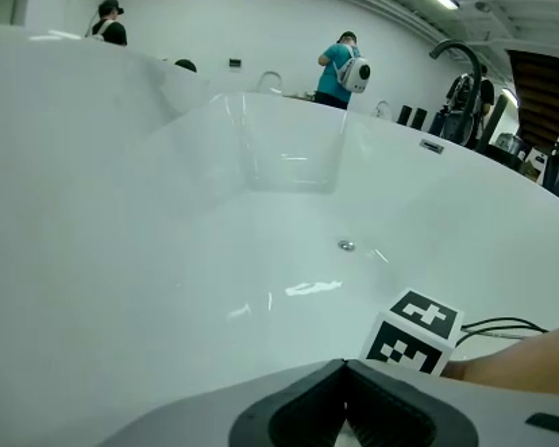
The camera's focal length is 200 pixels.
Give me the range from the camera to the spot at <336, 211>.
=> about 95.4 cm
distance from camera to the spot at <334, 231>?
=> about 79.8 cm
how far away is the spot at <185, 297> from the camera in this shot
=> about 49.5 cm
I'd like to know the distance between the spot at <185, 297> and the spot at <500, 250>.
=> about 77.2 cm
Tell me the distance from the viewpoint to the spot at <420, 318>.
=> about 12.3 cm
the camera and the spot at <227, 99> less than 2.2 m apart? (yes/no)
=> yes
